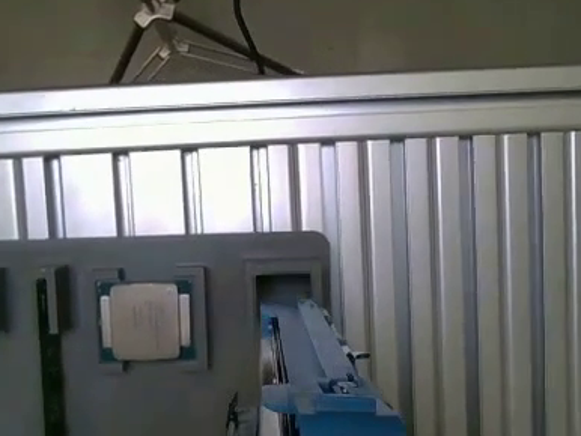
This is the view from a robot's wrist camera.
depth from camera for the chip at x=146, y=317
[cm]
31.6 centimeters
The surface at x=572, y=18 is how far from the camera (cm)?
118.7 centimeters
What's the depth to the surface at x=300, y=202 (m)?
0.346 meters
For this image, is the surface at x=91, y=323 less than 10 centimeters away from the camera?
nope
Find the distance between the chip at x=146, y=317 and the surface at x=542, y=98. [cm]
26.0 centimeters
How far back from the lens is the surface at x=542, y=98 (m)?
0.359 meters
